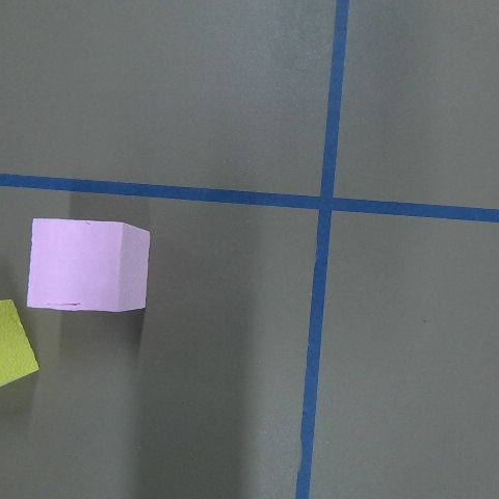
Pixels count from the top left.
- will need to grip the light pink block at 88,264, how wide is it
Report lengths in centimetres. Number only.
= 8.1
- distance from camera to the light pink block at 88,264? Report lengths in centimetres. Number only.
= 31.9
